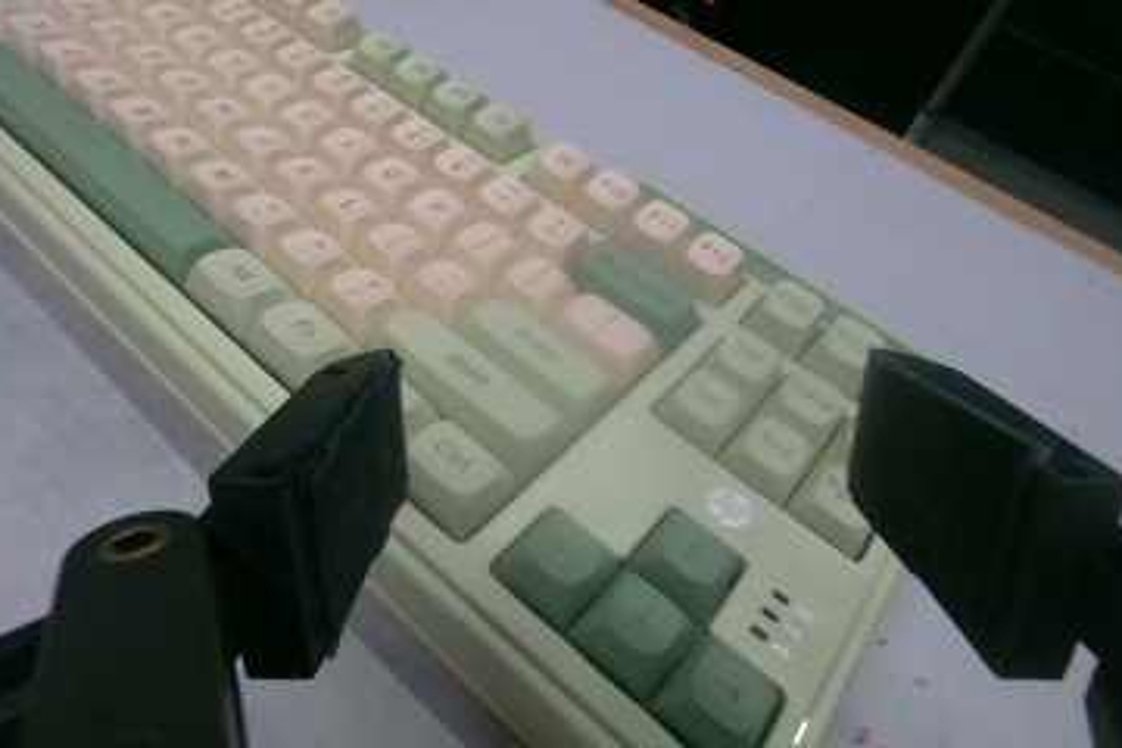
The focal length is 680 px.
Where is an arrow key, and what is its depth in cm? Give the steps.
Position in the image: (640, 599)
Opposite edges: (596, 603), (671, 664)
Apparent size = √((671 − 596)² + (664 − 603)²) = 97 px
True size ≈ 1.7 cm
Depth = focal length × true size / apparent size = 680 × 1.7 / 97 = 11.9 cm
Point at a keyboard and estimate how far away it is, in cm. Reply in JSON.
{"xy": [540, 388], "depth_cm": 15.8}
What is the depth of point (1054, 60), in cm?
129.7
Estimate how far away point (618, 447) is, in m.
0.156
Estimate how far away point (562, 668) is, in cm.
12.1
